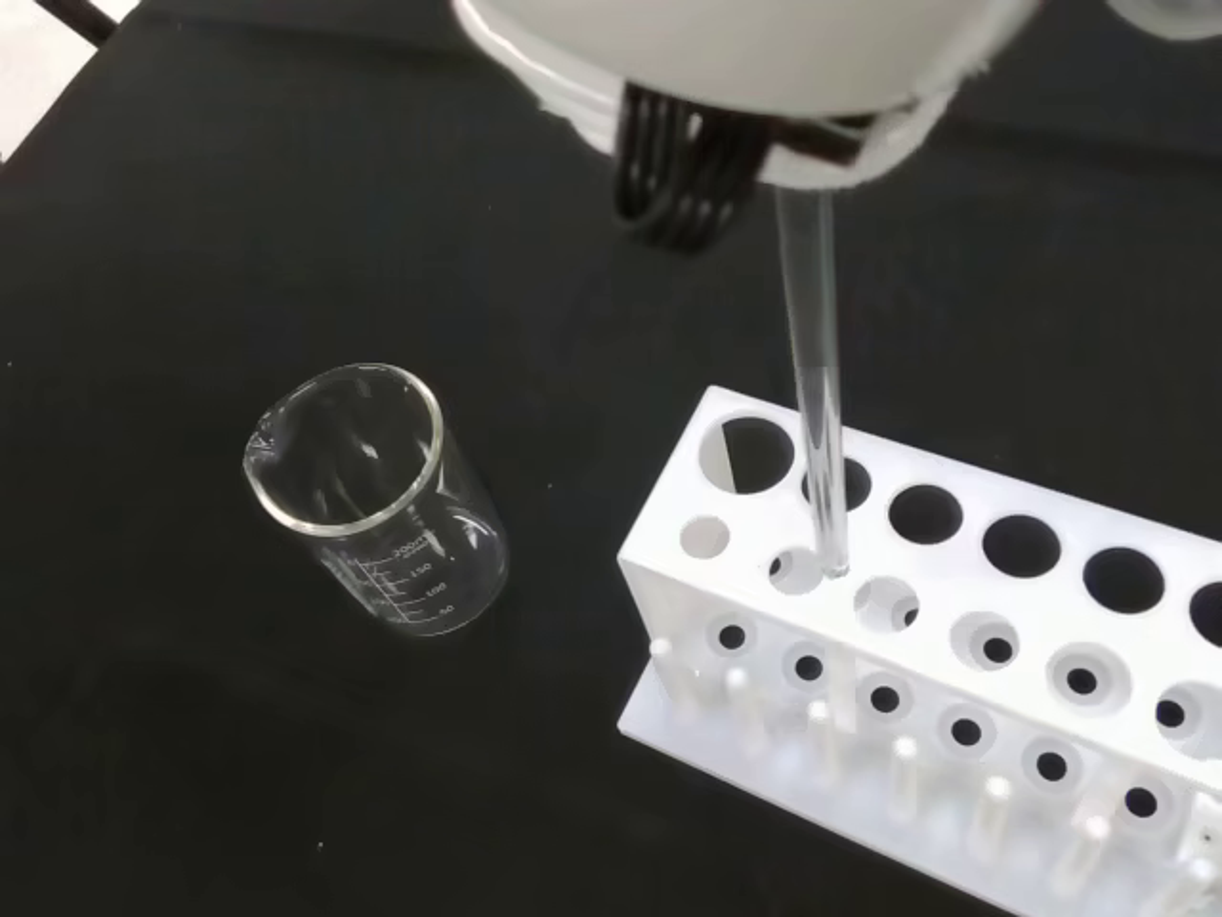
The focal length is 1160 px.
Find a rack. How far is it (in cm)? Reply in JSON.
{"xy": [955, 650], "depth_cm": 33.7}
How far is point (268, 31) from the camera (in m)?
0.695
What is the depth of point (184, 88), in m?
0.682
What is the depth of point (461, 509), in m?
0.424
